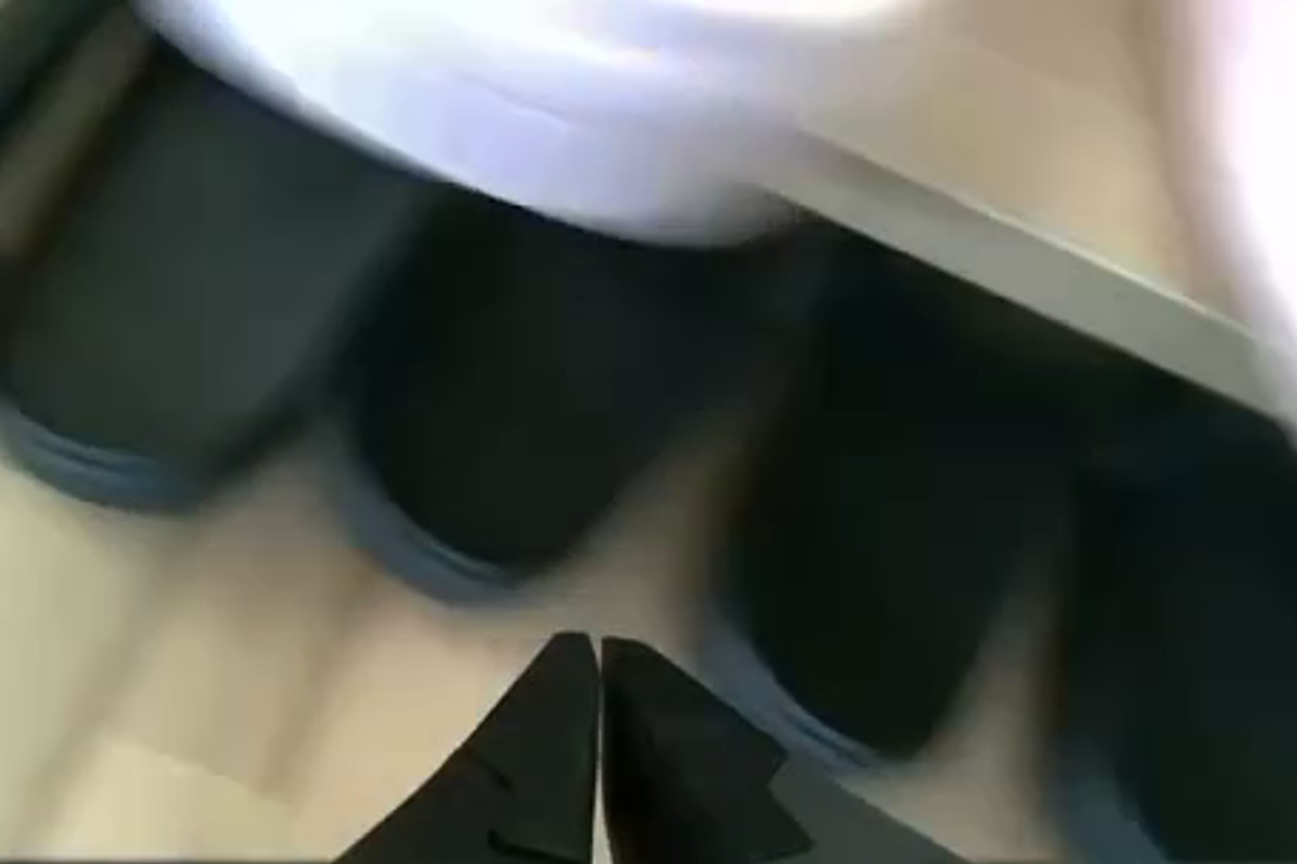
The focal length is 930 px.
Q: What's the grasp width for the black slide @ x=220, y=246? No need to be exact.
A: 0.08 m
